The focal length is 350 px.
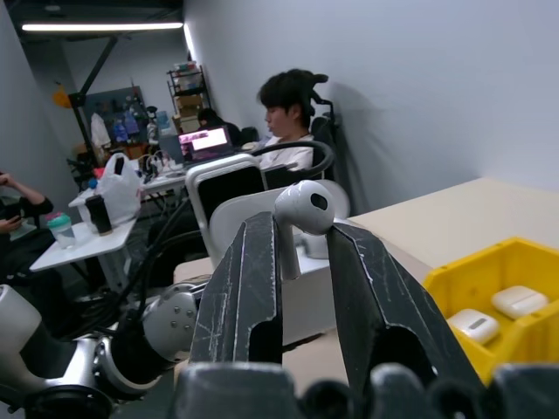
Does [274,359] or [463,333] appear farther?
[463,333]

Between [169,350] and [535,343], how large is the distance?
0.314m

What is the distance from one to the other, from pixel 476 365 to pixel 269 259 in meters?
0.329

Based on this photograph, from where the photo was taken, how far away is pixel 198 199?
20.6 centimetres

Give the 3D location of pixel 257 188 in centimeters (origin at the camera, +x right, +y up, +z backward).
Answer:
(-1.2, 1.3, -22.1)

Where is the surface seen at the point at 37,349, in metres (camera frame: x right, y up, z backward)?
(-0.189, -0.111, -0.271)

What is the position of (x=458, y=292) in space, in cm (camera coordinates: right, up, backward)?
(20.7, -9.3, -38.6)

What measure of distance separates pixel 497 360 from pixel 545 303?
151mm

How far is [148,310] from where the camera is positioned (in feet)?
0.915

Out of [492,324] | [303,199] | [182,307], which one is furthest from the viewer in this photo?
[492,324]

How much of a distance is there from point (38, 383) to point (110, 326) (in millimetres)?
63

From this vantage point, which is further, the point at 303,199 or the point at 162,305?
the point at 162,305

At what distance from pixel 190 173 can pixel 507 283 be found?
40.4 centimetres

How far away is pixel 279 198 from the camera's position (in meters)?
0.101

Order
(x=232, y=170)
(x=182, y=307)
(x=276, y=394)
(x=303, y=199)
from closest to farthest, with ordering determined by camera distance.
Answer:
(x=276, y=394) < (x=303, y=199) < (x=232, y=170) < (x=182, y=307)

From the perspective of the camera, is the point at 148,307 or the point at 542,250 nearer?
the point at 148,307

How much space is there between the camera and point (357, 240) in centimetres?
8.0

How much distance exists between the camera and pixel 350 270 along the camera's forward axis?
77mm

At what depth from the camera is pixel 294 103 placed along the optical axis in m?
1.221

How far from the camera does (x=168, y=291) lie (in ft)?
0.937

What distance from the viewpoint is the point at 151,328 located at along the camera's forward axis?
28.0cm

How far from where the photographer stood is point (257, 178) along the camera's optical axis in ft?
0.724

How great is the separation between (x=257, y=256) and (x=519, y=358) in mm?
324
